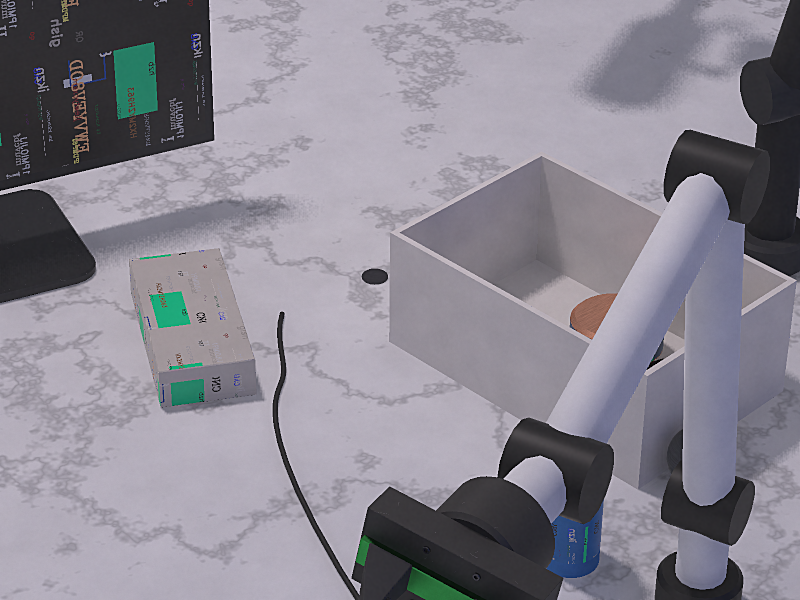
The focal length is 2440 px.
What's the camera's distance to the surface at 227,287 in meters?
2.24 meters.
How long would a straight line from the box near 192,328 to the coin near 374,276 be in meters?
0.22 meters.
Which is the more distant of the box near 192,328 and the surface at 557,83?
The surface at 557,83.
